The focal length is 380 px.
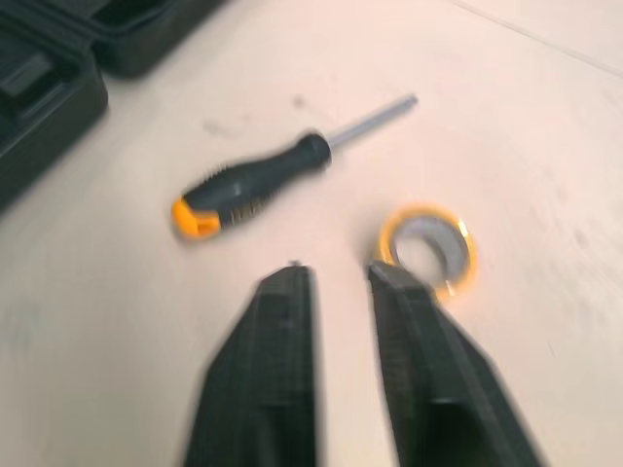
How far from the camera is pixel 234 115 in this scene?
0.217 m

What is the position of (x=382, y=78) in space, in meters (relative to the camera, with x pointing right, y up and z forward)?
(0.046, 0.095, 0.236)

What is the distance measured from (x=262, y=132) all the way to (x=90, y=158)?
89 millimetres

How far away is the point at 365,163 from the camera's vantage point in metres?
0.211

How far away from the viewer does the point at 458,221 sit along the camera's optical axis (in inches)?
7.23

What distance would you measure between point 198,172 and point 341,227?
3.11 inches

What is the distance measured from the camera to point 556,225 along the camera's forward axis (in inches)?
8.14

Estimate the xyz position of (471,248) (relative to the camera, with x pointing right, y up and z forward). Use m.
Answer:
(0.077, -0.007, 0.180)

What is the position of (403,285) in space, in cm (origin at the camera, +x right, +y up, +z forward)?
(1.9, -1.0, 7.7)

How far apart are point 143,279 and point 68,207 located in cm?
5.4

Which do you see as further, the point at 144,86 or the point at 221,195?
the point at 144,86

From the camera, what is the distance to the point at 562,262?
0.198 meters

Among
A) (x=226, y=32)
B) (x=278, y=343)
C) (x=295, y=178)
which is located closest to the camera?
(x=278, y=343)

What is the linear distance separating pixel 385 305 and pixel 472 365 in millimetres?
21

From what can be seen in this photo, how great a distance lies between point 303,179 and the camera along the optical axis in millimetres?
204

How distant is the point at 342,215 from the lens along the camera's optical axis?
0.646ft

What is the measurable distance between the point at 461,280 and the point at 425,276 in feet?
0.055

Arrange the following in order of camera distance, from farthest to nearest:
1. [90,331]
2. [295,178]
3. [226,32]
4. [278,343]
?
1. [226,32]
2. [295,178]
3. [90,331]
4. [278,343]

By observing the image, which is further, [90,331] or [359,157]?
[359,157]

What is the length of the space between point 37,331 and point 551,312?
0.236 meters

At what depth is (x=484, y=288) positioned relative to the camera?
187mm

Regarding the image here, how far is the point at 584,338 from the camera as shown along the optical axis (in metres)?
0.183

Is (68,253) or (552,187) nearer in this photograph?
(68,253)
